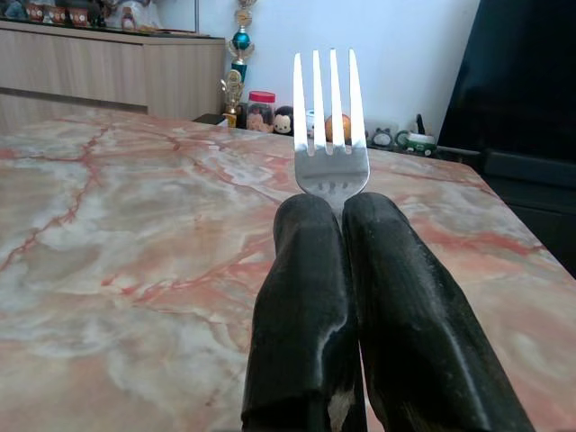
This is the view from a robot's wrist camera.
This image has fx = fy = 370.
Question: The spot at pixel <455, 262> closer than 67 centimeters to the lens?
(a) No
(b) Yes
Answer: (b) Yes

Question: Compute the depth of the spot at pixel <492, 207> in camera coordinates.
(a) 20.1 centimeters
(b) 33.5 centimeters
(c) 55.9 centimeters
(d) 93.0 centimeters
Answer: (c) 55.9 centimeters

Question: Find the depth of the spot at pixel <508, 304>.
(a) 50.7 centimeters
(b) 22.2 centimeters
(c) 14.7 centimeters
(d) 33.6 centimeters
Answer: (d) 33.6 centimeters

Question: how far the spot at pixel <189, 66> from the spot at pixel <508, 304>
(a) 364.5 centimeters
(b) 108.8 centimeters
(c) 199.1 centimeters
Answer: (b) 108.8 centimeters

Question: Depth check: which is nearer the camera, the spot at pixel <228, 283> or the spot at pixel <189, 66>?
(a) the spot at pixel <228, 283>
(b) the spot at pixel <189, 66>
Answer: (a) the spot at pixel <228, 283>

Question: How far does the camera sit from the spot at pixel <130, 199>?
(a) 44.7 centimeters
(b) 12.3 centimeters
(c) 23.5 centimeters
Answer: (a) 44.7 centimeters

